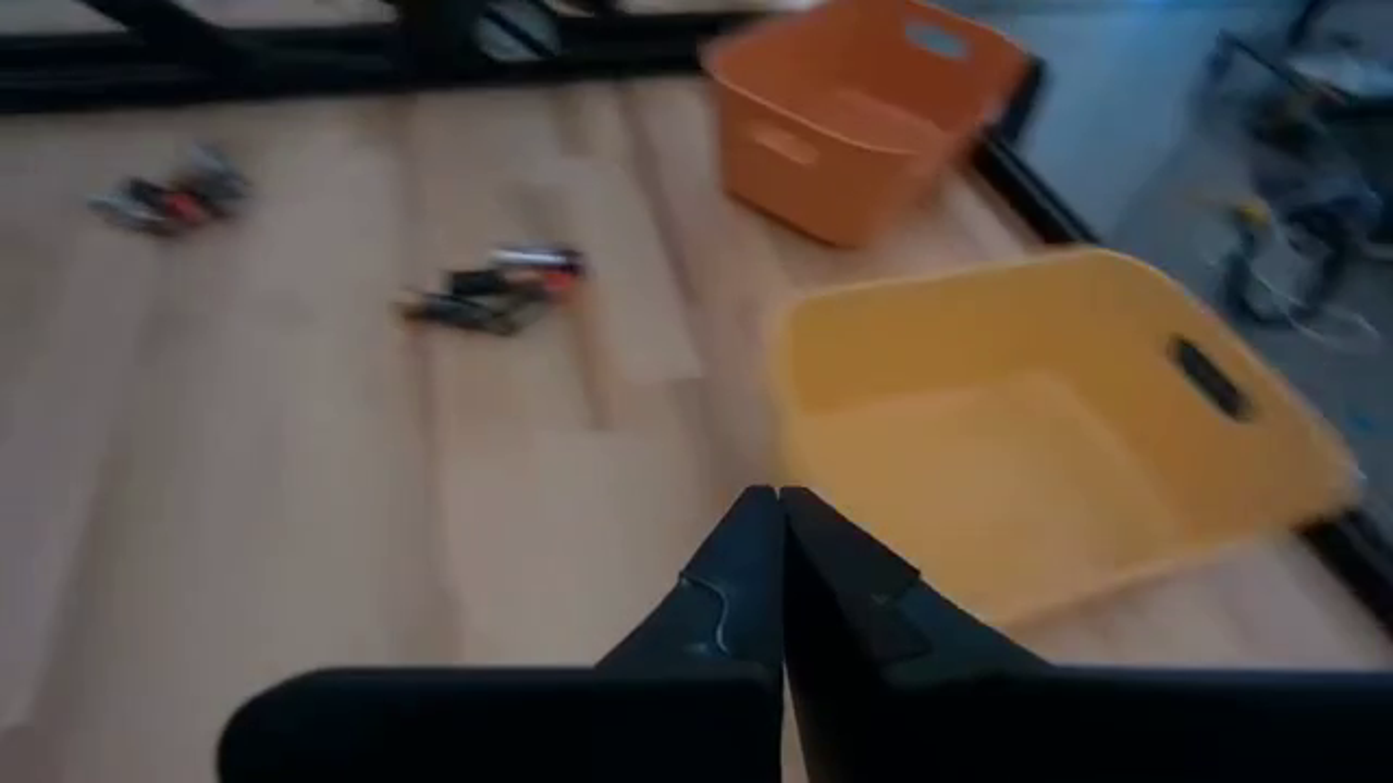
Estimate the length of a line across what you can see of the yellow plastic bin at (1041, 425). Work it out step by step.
Real span ≈ 20.9 cm
Edges: (790, 478), (1294, 393)
Apparent span = √((1294 - 790)² + (478 - 393)²) = 511 px
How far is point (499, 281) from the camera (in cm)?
37.9
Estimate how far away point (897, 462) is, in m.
0.339
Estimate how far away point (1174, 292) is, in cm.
32.2
